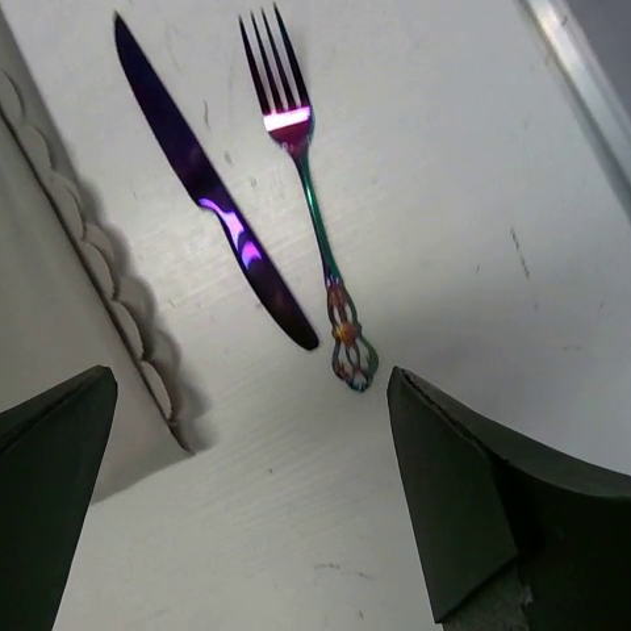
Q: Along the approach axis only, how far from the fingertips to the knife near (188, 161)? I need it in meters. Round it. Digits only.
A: 0.17
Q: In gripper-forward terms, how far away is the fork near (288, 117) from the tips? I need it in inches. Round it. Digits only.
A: 7
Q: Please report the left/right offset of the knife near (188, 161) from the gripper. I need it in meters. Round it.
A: 0.04 left
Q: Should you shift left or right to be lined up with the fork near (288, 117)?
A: right
